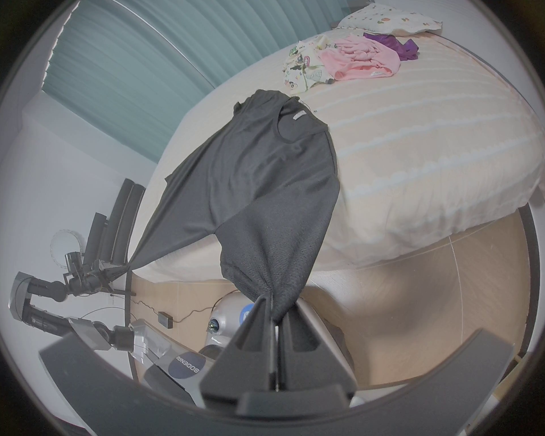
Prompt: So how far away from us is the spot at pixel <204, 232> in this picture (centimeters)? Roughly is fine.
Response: 29 centimeters

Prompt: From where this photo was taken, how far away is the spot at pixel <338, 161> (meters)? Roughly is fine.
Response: 0.21 meters

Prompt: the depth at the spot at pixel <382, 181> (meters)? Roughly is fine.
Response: 0.17 meters

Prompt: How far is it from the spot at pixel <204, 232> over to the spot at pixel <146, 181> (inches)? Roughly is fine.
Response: 98 inches

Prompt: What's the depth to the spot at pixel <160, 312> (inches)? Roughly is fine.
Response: 36 inches

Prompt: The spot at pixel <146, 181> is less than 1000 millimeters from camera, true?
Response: no

